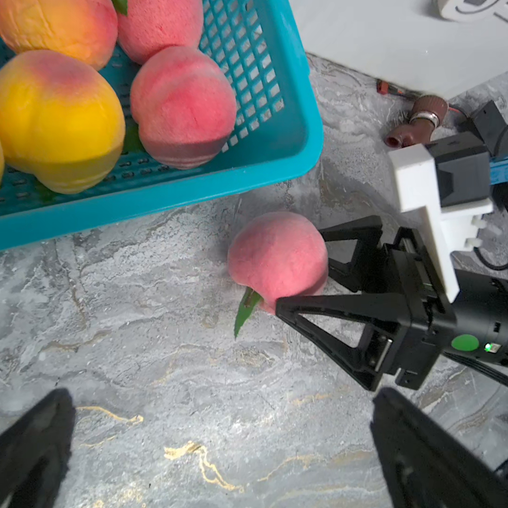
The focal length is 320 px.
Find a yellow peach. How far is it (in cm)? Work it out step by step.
Pixel: (52, 105)
Edges: (24, 171), (88, 64)
Span in pixels = sqrt((88 - 24)^2 + (171 - 64)^2) = 125 px
True span: about 7.3 cm
Depth = focal length * true span / span in pixels = 320 * 7.3 / 125 = 18.7 cm
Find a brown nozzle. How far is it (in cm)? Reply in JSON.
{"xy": [413, 132], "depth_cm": 37.5}
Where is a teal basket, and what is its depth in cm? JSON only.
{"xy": [243, 23], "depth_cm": 23.7}
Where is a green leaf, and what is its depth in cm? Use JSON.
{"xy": [250, 301], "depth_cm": 25.2}
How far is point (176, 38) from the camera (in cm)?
23.6
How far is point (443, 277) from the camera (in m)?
0.21
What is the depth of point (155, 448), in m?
0.24
